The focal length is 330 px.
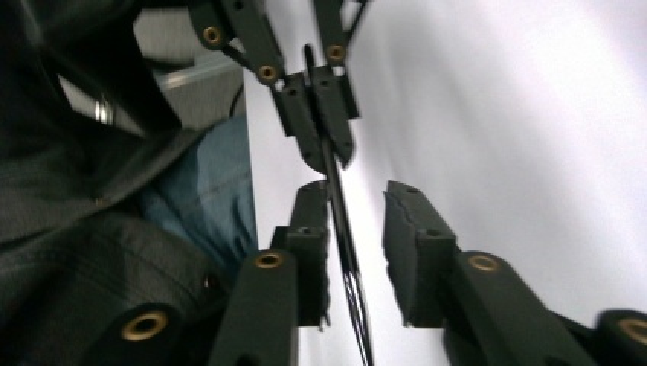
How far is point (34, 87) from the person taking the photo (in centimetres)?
30.6

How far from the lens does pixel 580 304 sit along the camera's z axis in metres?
0.161

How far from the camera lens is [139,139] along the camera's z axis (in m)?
0.369

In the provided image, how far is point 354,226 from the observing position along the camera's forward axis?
0.204 meters

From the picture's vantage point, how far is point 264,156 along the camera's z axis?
24.1 cm

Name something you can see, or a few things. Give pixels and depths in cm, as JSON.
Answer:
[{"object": "stick", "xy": [341, 221], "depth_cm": 14.0}]

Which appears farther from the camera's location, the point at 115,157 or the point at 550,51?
the point at 115,157

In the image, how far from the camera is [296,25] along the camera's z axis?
28.6cm

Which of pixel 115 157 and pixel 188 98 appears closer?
pixel 115 157

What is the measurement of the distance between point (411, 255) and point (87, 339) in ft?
0.862

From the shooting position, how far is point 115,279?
0.856 feet

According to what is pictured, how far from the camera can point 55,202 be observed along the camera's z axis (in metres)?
0.262

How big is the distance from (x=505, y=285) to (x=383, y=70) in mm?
208

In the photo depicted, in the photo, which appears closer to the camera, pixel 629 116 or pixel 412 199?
pixel 412 199

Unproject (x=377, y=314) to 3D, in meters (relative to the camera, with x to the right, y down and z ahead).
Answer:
(0.030, 0.072, 0.181)

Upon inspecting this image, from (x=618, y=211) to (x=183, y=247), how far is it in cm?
30.7

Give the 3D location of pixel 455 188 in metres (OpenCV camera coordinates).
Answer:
(0.079, 0.003, 0.198)

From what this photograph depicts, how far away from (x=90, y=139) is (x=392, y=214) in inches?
14.21
